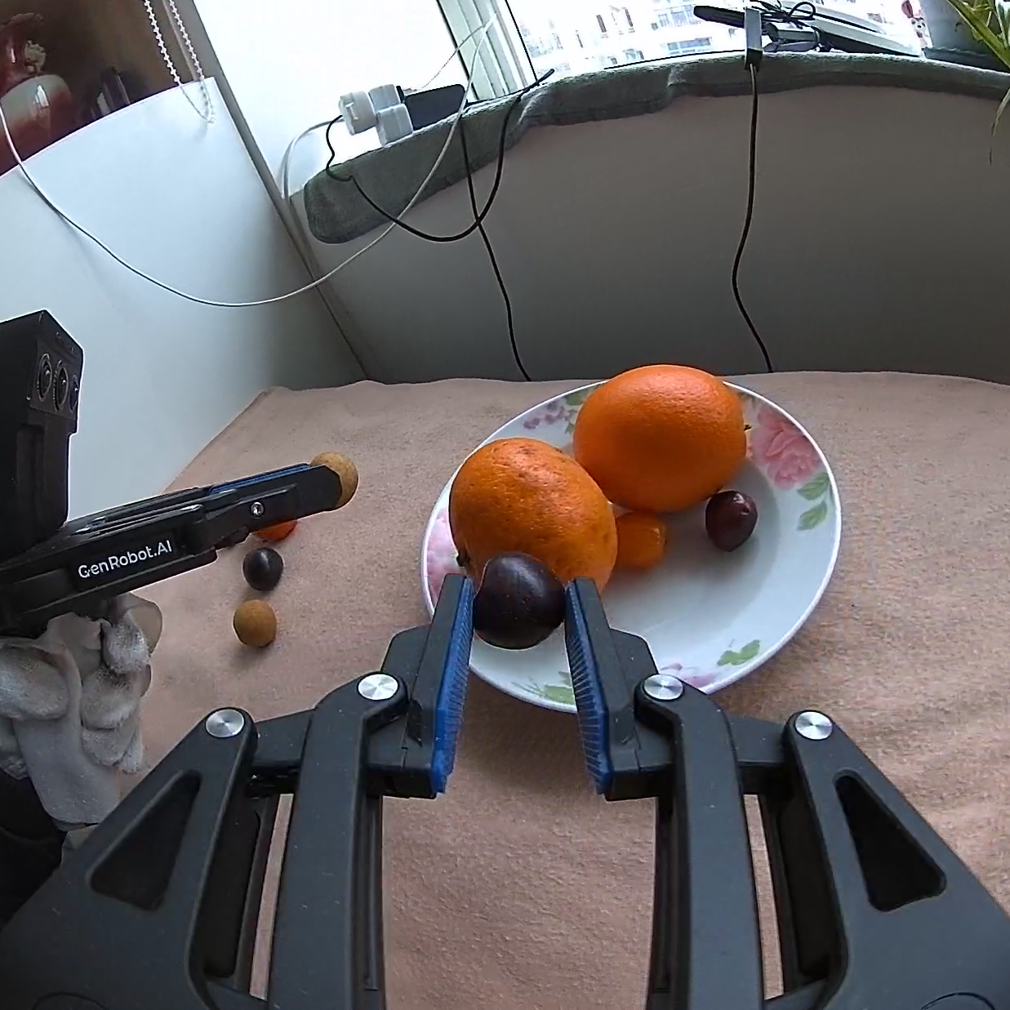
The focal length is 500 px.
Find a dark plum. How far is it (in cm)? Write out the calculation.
Location: (520, 595)
Edge pixels: (518, 553), (518, 648)
Size in pixels = 648 - 553 = 95 px
True size ≈ 2.3 cm
Distance from the camera = focal length * true size / size in pixels = 500 * 2.3 / 95 = 12.1 cm
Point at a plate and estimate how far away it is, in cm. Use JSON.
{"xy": [711, 613], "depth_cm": 17.4}
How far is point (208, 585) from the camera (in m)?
0.306
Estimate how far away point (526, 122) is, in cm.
33.4
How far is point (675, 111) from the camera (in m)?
0.293
